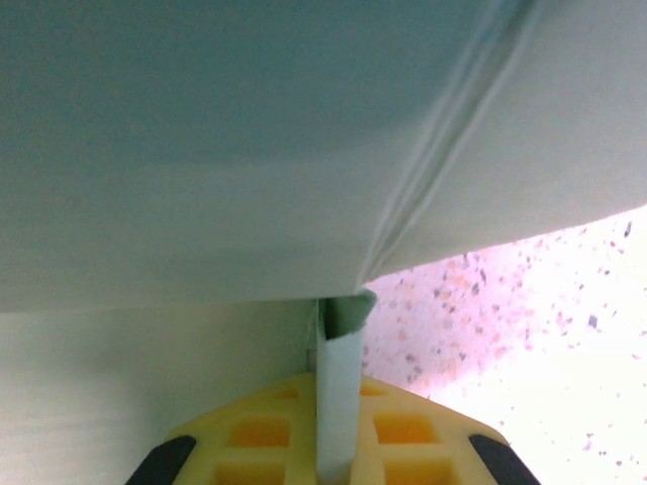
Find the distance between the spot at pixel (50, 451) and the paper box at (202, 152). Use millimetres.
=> ~81 mm
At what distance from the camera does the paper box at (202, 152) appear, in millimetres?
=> Depth: 77 mm.
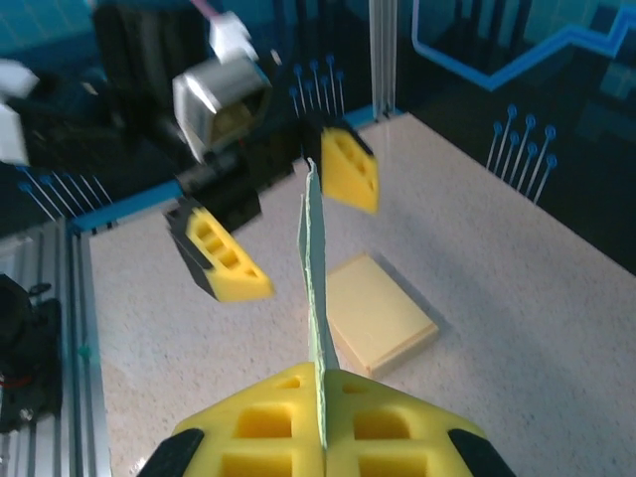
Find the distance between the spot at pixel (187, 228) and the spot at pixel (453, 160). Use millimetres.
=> ~626 mm
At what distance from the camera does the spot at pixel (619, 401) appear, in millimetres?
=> Depth: 425 mm.
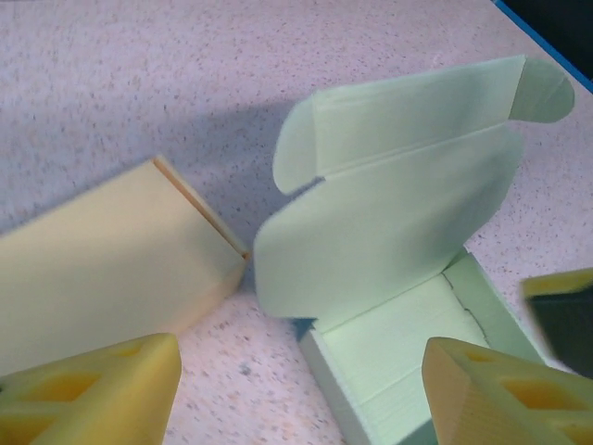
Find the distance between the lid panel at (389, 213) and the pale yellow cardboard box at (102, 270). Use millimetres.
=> ~170 mm
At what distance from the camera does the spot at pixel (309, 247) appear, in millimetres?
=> Depth: 190 mm.
